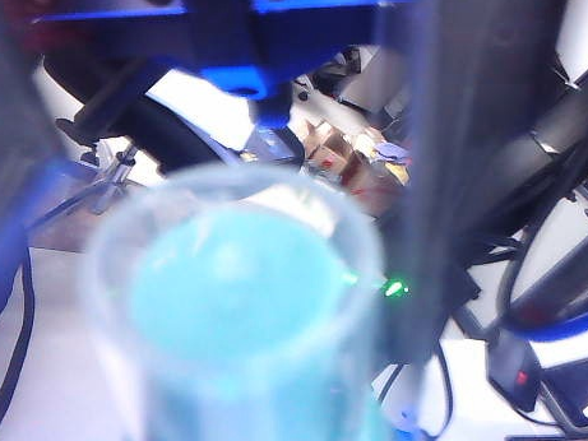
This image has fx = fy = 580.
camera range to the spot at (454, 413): 0.53 m
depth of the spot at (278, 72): 0.12 m
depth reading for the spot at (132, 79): 0.99 m
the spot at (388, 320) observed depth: 0.37 m
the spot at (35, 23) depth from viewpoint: 0.11 m
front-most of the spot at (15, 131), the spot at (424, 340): The spot at (15, 131)
